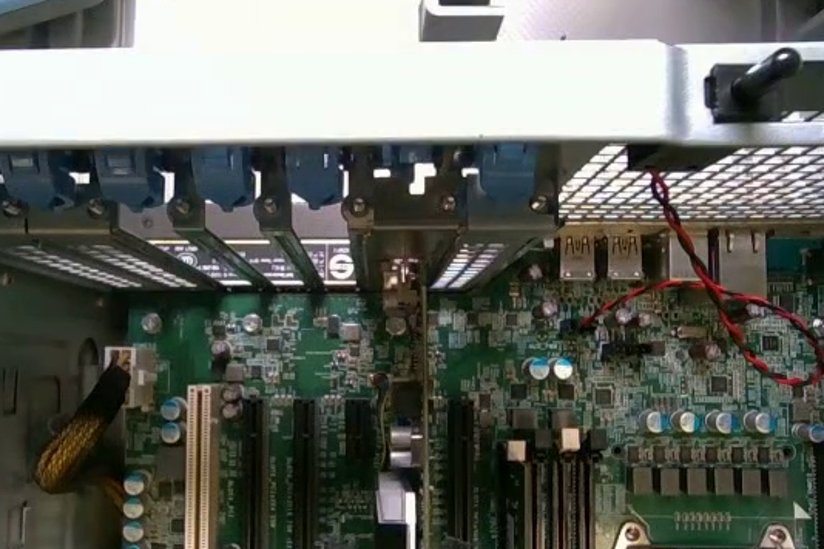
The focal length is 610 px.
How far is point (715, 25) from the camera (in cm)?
26.4
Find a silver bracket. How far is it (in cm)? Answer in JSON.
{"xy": [457, 13], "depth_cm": 22.9}
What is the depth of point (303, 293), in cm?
25.0
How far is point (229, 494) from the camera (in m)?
0.246
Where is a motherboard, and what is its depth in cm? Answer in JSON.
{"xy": [618, 468], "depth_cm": 24.1}
